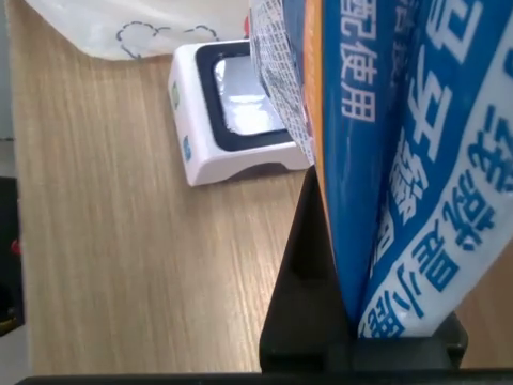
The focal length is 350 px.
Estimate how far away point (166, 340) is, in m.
0.234
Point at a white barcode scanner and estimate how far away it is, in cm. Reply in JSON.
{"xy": [237, 145], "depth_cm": 23.7}
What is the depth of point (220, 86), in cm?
24.2
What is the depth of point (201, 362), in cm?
23.8
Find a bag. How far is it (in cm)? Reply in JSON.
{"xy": [121, 30], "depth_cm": 25.9}
